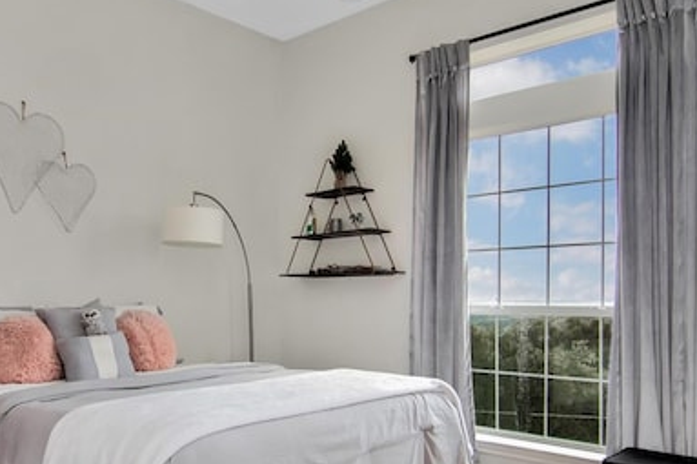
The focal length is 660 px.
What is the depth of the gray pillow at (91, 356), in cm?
305.7
